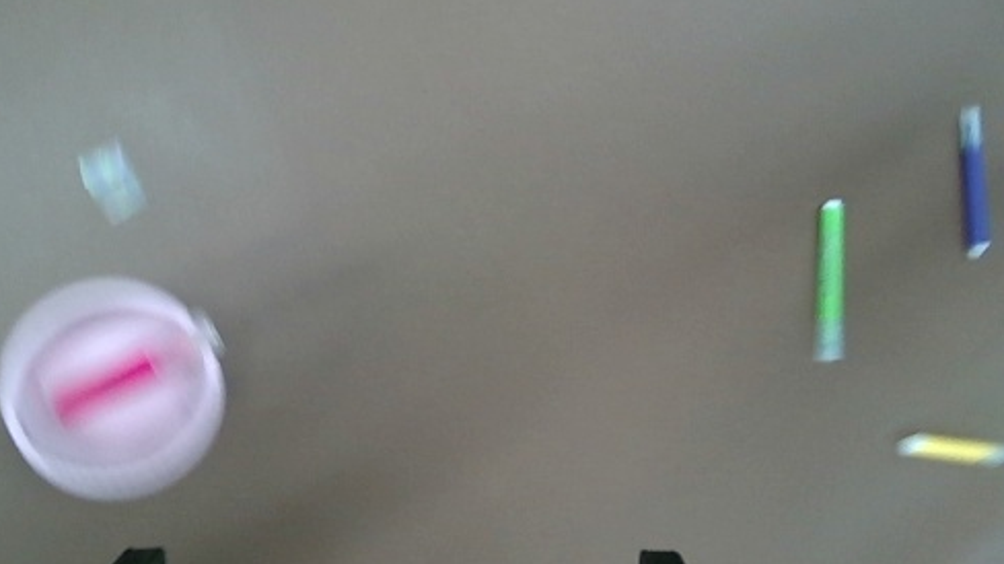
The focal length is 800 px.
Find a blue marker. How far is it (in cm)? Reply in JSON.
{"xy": [970, 122], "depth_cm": 72.4}
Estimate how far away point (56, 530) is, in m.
0.433
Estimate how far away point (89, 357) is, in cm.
43.4
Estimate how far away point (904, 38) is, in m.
0.697
